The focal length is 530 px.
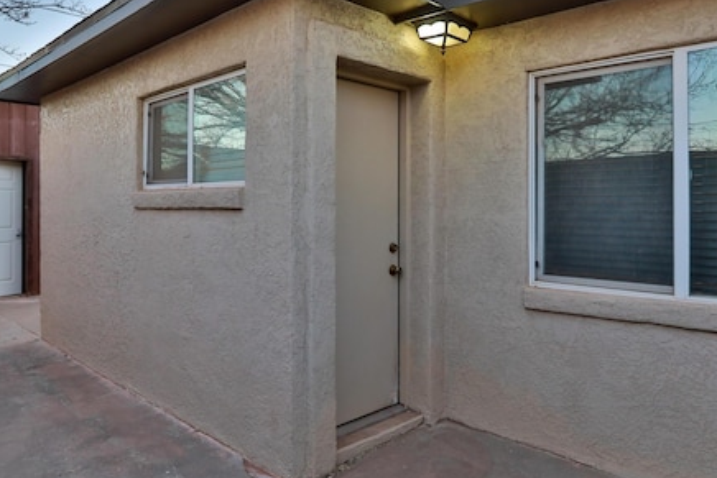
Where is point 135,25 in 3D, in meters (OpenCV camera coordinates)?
(-1.59, -1.55, 3.91)

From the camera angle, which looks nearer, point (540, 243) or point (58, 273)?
point (540, 243)

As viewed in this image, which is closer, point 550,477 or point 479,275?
point 550,477

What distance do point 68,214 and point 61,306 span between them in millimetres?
1033

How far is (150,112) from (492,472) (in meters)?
3.91

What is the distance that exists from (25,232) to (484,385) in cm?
935

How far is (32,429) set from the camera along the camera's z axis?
4.12 meters

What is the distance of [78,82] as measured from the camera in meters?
5.80

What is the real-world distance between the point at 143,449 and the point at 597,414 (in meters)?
2.94

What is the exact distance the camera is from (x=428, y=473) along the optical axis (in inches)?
128

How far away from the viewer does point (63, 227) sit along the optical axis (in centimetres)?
618

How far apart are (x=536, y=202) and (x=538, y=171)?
8.3 inches

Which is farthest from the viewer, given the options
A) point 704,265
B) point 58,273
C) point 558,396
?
point 58,273

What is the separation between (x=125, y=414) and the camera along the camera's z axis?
4.38m

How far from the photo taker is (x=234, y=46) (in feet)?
11.5

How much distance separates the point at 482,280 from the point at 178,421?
250 centimetres

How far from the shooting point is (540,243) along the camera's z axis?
11.3 feet

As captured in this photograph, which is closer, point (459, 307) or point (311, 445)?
point (311, 445)

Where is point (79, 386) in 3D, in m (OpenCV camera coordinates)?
(-2.44, 1.29, 5.07)

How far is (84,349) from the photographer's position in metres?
5.71

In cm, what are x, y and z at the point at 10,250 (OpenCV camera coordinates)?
(-599, 16, 995)

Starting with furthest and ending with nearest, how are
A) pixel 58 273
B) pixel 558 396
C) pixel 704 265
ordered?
1. pixel 58 273
2. pixel 558 396
3. pixel 704 265

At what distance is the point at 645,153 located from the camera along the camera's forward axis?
2.96 meters
